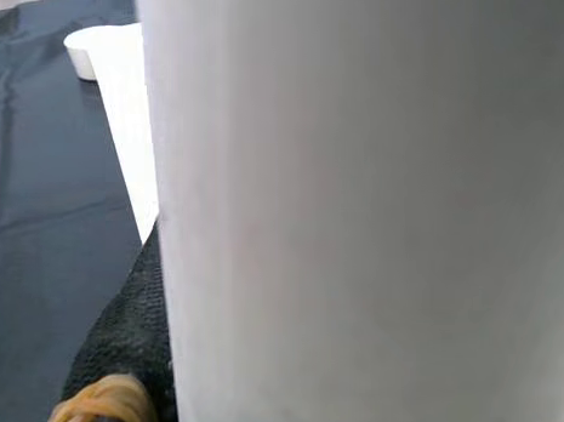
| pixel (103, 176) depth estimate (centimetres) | 34.1 |
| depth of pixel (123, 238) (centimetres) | 29.1 |
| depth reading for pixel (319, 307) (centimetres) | 5.2 |
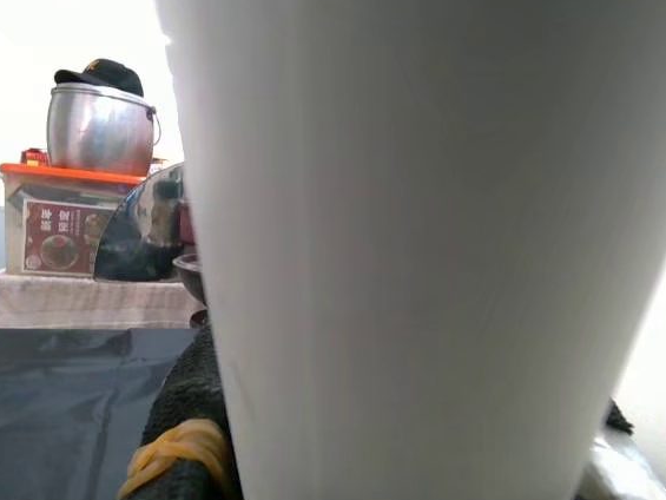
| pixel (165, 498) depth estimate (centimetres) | 6.4 |
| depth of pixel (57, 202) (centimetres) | 118.4 |
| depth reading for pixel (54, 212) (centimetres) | 117.7 |
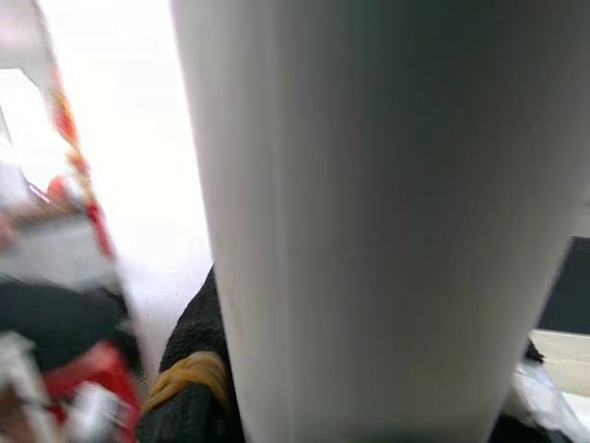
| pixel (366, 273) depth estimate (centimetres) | 5.0 |
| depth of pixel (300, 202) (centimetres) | 4.8 |
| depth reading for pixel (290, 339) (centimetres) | 5.7 |
